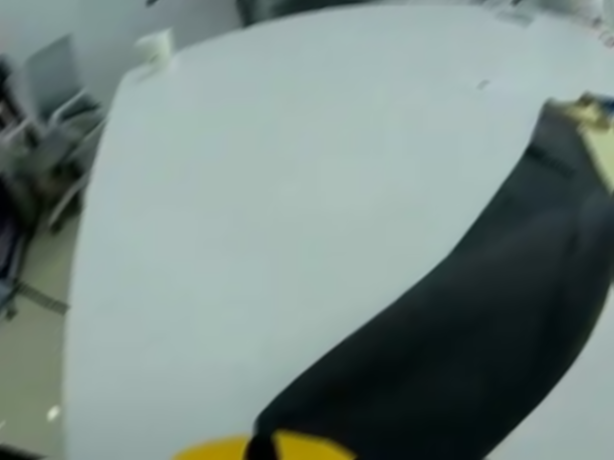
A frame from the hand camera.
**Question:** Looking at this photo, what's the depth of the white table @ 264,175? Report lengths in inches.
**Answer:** 11.4 in

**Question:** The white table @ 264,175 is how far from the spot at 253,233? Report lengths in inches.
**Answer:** 2.7 in

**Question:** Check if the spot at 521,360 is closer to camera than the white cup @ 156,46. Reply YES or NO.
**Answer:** YES

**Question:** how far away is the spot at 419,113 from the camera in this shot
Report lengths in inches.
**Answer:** 13.0 in

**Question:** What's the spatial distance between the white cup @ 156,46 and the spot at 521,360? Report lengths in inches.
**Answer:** 28.9 in

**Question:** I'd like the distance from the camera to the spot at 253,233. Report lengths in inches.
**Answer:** 9.6 in

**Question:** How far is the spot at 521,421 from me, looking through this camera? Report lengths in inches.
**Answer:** 5.0 in

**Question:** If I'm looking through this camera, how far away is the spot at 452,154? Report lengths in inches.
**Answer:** 10.9 in

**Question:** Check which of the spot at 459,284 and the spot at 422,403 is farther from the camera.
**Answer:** the spot at 459,284

